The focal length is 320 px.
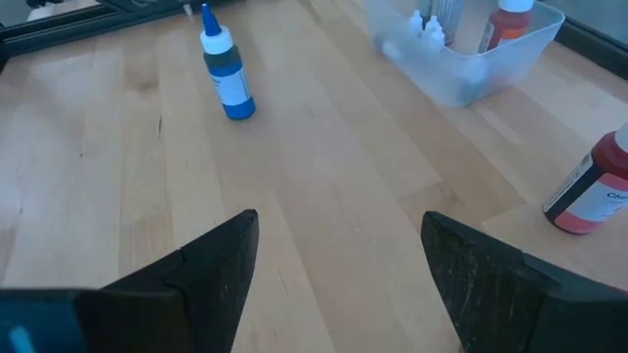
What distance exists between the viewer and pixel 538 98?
32.9cm

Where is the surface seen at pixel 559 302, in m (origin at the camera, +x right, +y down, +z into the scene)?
(0.043, 0.022, 0.055)

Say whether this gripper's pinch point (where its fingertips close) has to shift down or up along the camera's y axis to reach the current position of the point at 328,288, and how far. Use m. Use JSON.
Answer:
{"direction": "down", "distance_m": 0.064}

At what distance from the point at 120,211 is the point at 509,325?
1.039 ft

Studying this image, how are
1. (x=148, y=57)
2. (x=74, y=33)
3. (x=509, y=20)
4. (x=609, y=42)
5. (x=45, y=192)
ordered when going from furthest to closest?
1. (x=74, y=33)
2. (x=148, y=57)
3. (x=609, y=42)
4. (x=45, y=192)
5. (x=509, y=20)

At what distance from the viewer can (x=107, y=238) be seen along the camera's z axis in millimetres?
276

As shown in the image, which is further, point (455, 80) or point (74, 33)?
point (74, 33)

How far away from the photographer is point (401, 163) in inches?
11.58

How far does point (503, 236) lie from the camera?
0.789 feet

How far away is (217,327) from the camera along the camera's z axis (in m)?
0.071

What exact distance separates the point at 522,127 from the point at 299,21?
34.4 centimetres

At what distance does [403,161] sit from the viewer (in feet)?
0.969

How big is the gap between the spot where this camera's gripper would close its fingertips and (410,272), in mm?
146

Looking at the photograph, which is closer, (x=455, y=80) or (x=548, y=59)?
(x=455, y=80)

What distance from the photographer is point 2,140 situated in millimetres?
375

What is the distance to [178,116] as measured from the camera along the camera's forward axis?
1.216 feet

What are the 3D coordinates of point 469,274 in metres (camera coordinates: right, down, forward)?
(0.040, 0.025, 0.080)

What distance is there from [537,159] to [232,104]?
0.301m

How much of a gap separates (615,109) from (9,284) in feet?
1.878

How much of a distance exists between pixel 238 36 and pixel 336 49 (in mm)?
155

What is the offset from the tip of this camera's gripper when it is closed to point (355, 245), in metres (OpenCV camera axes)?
(0.023, 0.037, 0.140)

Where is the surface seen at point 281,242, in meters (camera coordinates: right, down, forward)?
(-0.026, 0.055, 0.257)

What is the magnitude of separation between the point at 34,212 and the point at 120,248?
0.369 ft

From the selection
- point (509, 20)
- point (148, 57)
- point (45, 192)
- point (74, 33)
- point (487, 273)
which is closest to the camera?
point (487, 273)

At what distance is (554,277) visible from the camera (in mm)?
62

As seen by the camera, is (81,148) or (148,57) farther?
(148,57)

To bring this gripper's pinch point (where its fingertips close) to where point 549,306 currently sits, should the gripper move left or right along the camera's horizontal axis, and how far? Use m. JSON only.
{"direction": "right", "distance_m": 0.033}
